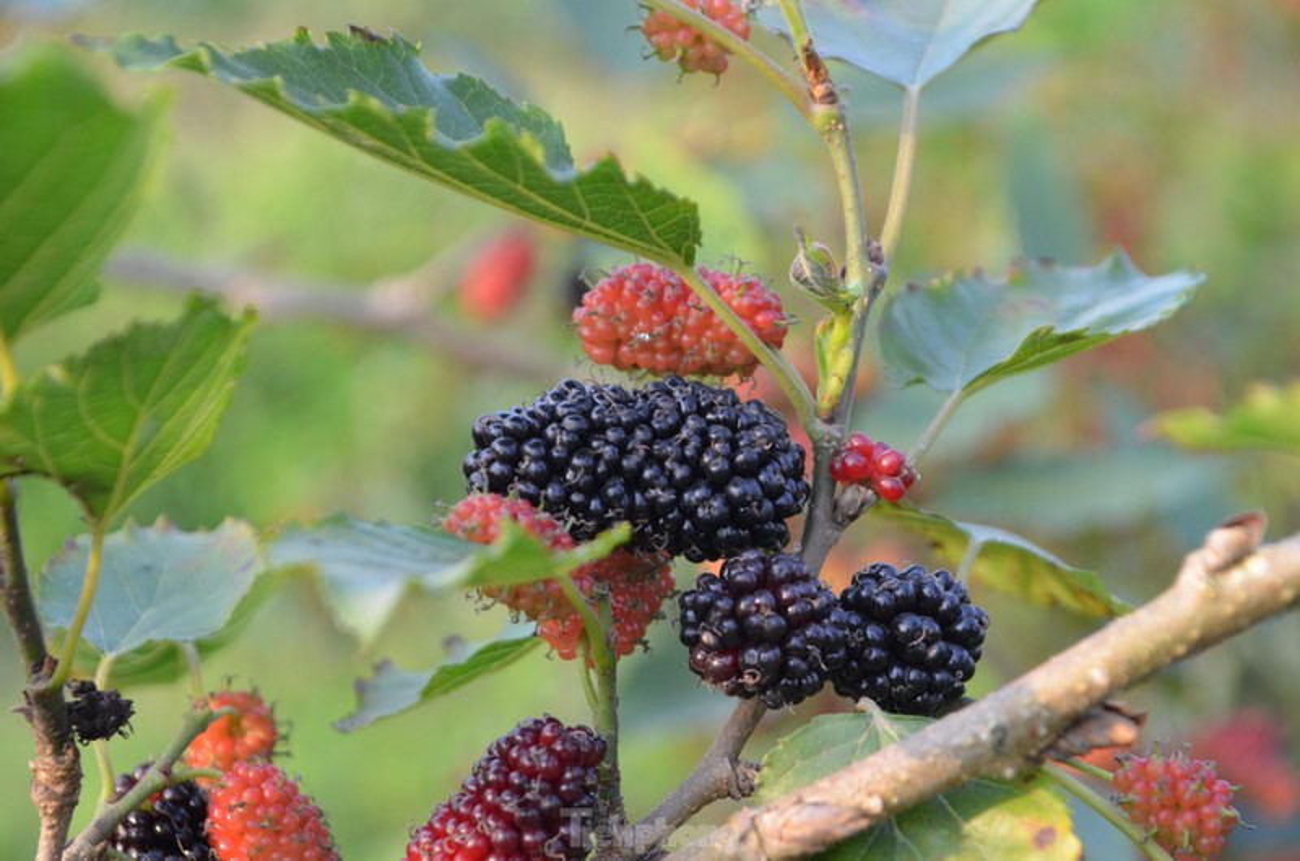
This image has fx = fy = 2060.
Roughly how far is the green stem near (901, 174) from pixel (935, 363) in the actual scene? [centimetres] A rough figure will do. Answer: 2
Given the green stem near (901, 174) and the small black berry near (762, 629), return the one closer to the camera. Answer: small black berry
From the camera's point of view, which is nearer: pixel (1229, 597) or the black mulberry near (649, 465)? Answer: pixel (1229, 597)
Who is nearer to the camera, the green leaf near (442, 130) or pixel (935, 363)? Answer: green leaf near (442, 130)
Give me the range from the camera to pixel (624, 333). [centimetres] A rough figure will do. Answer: 17
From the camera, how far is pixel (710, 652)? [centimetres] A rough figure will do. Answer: 16
